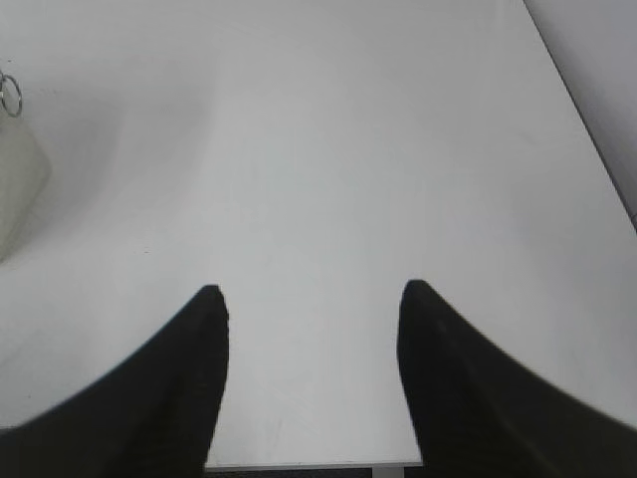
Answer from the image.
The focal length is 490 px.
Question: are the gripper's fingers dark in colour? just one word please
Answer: yes

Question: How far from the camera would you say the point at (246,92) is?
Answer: 488 millimetres

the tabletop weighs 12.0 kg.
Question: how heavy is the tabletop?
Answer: 12.0 kg

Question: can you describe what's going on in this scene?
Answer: a dark two-fingered gripper is over a plain white surface that's mostly empty. at the left edge, there's part of a pale greyish object with a small ring near its top.

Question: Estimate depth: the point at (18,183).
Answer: 366 millimetres

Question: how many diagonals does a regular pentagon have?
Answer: a regular pentagon has five diagonals.

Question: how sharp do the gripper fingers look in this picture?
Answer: blurry and out of focus

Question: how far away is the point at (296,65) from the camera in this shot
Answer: 512 millimetres

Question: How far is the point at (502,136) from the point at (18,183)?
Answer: 405 millimetres

